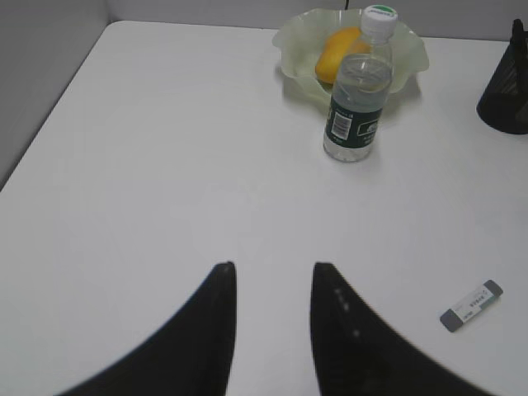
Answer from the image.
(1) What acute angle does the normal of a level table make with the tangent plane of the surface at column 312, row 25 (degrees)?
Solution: 33
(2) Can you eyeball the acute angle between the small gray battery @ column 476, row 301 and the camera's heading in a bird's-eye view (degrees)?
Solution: 56
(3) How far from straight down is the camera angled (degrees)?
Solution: 39
